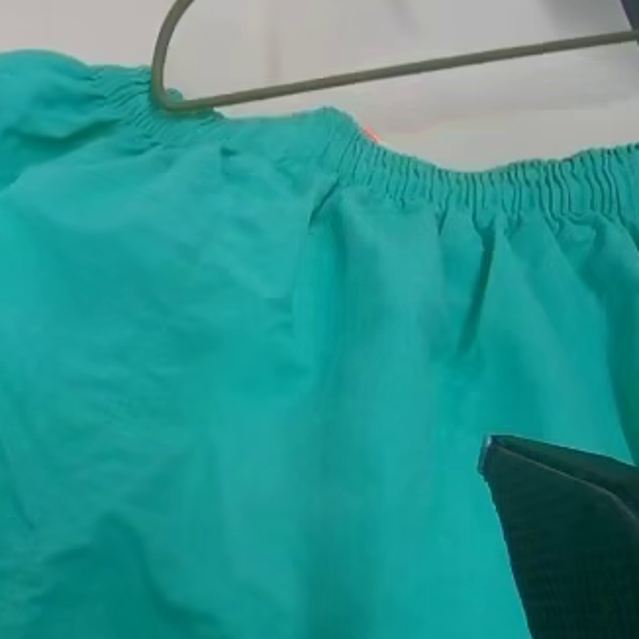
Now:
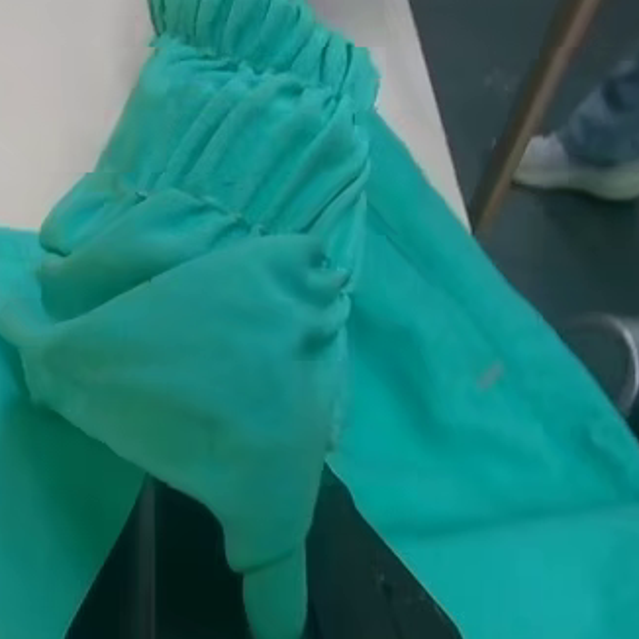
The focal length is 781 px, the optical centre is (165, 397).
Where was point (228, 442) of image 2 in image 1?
moved
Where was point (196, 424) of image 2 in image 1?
moved
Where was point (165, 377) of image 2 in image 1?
moved
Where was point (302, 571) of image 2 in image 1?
moved
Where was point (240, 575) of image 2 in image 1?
moved
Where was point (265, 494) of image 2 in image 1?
moved
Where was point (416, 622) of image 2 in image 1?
on the gripper
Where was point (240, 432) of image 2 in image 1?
moved
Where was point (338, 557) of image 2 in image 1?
on the gripper
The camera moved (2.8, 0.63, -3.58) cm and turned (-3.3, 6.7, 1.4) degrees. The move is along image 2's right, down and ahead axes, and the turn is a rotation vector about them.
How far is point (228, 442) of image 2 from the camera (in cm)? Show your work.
Match in image 1: it moved, so can't triangulate
Depth by eye ≈ 6.5 cm
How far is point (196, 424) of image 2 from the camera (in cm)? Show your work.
Match in image 1: it moved, so can't triangulate
Depth by eye ≈ 6.7 cm
